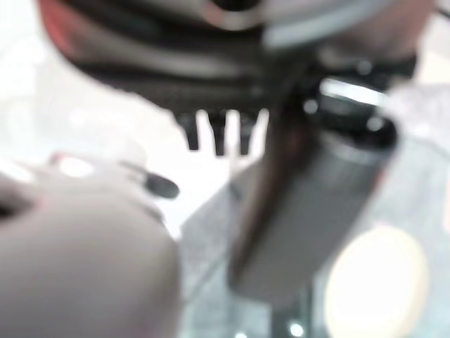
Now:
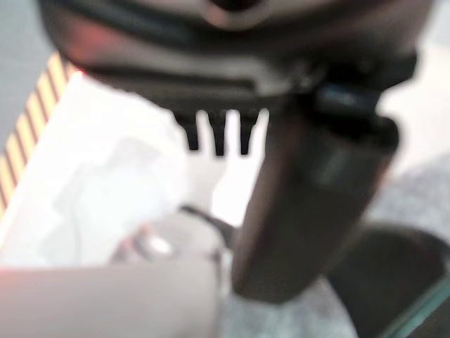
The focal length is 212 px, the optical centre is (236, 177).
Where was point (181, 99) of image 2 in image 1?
on the gripper
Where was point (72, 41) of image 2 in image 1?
on the gripper
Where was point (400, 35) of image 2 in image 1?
on the gripper
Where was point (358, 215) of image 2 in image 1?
on the gripper
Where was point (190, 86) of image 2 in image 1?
on the gripper
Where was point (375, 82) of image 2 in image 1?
on the gripper
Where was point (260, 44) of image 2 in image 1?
on the gripper
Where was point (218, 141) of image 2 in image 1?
on the gripper
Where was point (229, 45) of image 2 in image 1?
on the gripper
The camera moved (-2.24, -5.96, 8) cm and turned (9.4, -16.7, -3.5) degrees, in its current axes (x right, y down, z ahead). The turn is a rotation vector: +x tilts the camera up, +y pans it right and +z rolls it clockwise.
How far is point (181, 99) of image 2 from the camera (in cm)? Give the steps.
Match in image 1: it moves with the camera, so can't triangulate
Depth ≈ 5.5 cm
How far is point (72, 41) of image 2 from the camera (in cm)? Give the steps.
Match in image 1: it moves with the camera, so can't triangulate
Depth ≈ 3.9 cm
